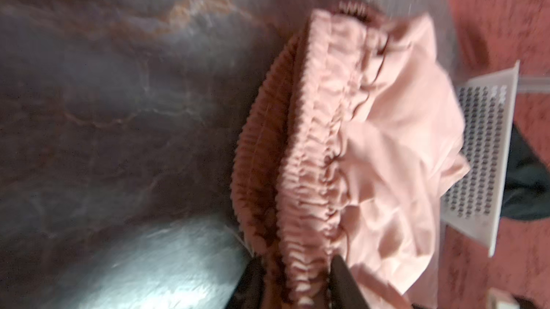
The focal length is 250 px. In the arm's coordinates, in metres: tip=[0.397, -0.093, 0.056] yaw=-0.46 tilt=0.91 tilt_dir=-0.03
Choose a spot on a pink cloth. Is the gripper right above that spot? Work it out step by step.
Pink cloth: at (349, 161)
Where the gripper would land: (224, 229)
Offset right in the picture ~ 0.063 m
Offset up in the picture ~ 0.026 m
Picture right, in the arm's axes = (cos(yaw), sin(yaw)) = (cos(-0.46), sin(-0.46)) = (0.896, -0.444)
Picture up, in the arm's axes = (-sin(yaw), cos(yaw)) = (0.444, 0.896)
Move = offset right * picture right + offset up * picture up = 0.063 * (0.896, -0.444) + 0.026 * (0.444, 0.896) = (0.068, -0.005) m
Goal = tip + move = (0.397, -0.093) + (0.068, -0.005) = (0.465, -0.098) m
Distance to move = sqrt(0.068**2 + (-0.005)**2) = 0.068 m
Lined up (within 0.02 m)? 0.068 >= 0.02, so no
